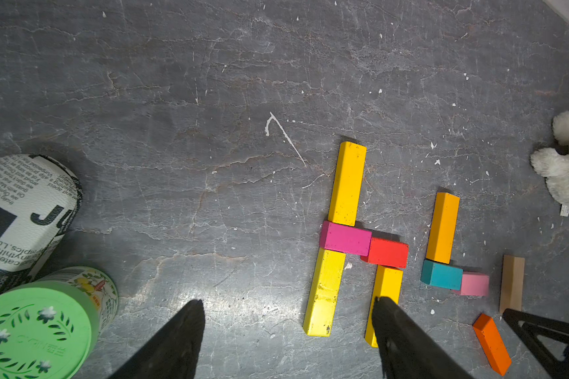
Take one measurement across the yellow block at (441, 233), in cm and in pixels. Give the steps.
Real size ≈ 9.0 cm
Endpoints: (437, 261), (449, 193)
Size in the image = √((449 − 437)² + (261 − 193)²) = 69 px
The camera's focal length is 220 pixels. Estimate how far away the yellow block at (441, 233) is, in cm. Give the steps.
Distance = focal length × real size ÷ size in the image = 220 × 9.0 ÷ 69 = 28.7 cm
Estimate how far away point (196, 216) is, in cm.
22.0
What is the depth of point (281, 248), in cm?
24.7
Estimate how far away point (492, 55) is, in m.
0.364
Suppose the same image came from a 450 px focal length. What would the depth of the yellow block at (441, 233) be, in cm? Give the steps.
Distance = focal length × real size ÷ size in the image = 450 × 9.0 ÷ 69 = 58.7 cm
